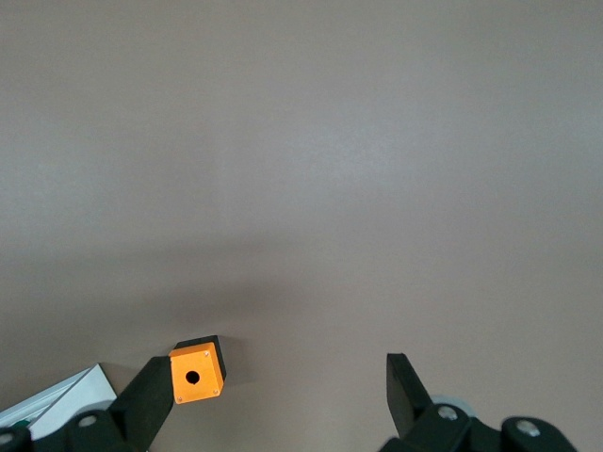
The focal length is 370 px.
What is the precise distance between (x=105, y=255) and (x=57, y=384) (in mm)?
242

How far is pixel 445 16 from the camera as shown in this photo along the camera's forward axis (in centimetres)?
58.0

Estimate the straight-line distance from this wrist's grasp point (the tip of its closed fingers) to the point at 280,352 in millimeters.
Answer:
500

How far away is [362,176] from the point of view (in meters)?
0.606

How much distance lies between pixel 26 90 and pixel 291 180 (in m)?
0.447

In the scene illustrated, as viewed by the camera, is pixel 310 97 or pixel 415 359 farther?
pixel 415 359

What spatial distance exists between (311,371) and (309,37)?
0.562 m

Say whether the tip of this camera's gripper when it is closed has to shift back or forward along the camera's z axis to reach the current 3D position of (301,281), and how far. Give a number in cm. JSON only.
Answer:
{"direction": "forward", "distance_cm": 45.9}

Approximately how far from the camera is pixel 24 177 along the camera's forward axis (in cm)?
59.3

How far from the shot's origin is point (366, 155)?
1.976ft

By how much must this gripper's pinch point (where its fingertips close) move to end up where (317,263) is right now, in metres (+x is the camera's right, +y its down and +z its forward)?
(0.035, 0.001, 0.457)

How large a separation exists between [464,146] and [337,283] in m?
0.314

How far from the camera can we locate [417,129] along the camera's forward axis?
0.599 metres

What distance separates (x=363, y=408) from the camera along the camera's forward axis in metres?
0.652

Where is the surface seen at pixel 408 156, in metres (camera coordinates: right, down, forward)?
(0.174, -0.117, 0.604)

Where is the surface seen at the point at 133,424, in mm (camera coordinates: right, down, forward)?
(-55, 63, 116)

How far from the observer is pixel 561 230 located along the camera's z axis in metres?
0.623

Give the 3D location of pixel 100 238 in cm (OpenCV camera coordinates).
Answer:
(-34.1, 1.9, 60.7)

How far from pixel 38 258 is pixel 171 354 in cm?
28.0

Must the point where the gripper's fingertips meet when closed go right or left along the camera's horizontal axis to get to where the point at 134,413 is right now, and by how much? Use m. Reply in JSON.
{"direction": "left", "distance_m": 0.044}

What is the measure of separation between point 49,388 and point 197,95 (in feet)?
1.841

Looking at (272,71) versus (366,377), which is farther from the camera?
(366,377)

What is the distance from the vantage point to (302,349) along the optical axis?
63.7cm

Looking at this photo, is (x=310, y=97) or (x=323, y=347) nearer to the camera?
(x=310, y=97)

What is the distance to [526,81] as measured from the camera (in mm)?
594
